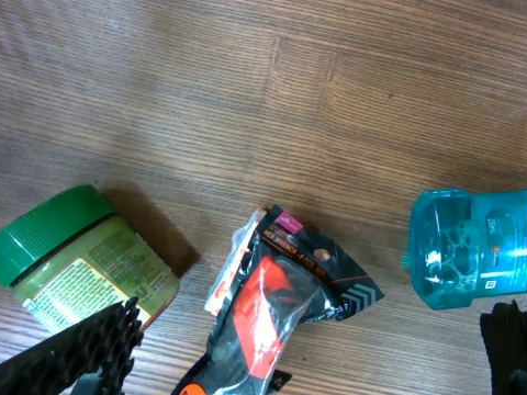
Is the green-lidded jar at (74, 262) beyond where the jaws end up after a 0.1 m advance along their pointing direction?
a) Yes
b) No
b)
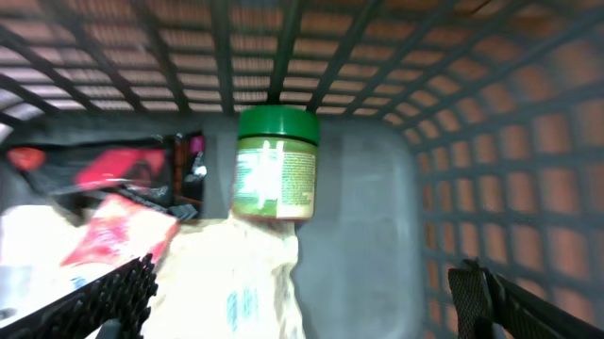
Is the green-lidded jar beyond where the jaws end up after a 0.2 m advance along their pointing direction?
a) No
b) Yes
a)
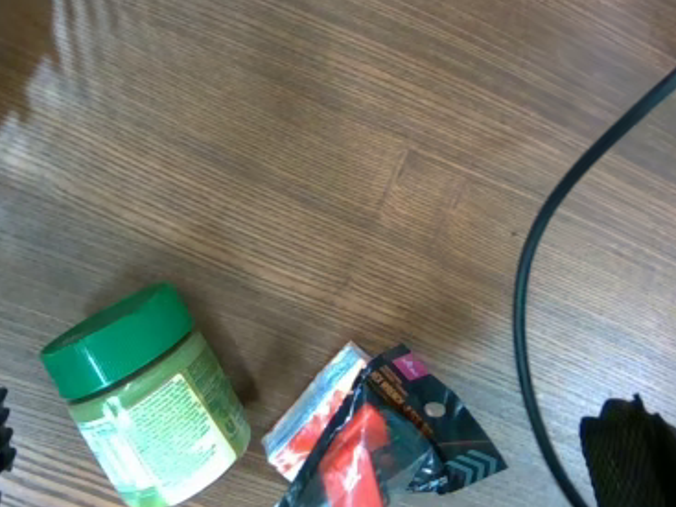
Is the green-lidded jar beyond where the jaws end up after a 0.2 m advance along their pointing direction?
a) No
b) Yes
a)
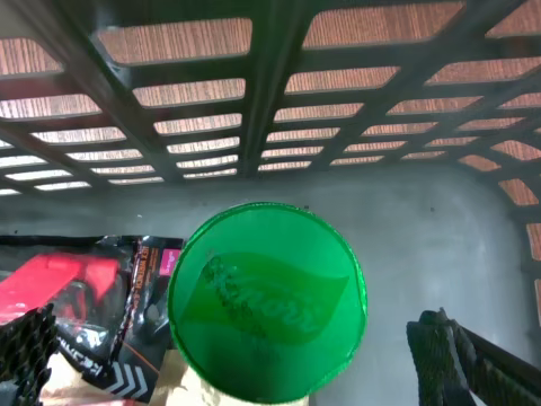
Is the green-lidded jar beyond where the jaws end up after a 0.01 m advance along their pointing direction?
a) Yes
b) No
a)
